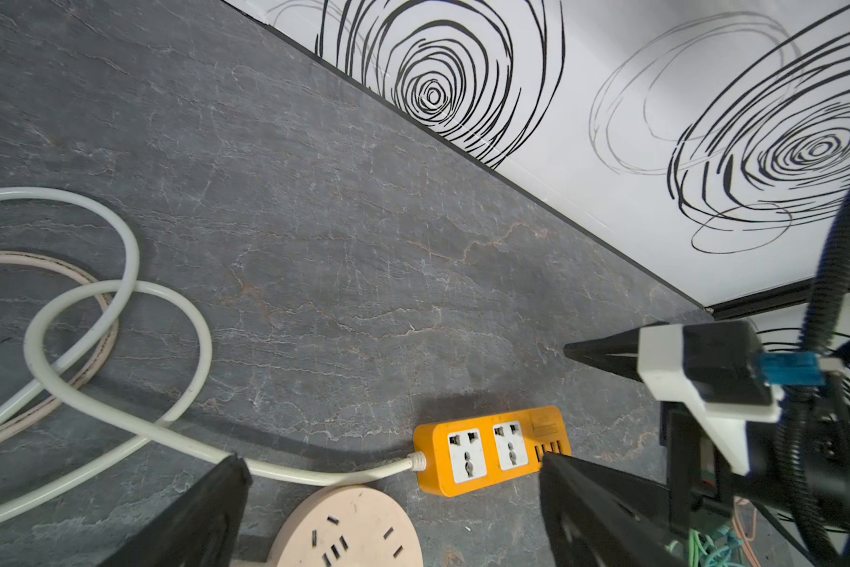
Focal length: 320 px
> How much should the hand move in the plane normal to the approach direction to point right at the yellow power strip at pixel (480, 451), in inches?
The alignment correction needed for the yellow power strip at pixel (480, 451) in the end effector's frame is 2.9 inches right and 5.7 inches down.
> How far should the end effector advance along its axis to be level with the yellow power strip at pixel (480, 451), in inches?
The yellow power strip at pixel (480, 451): 4.6 inches.
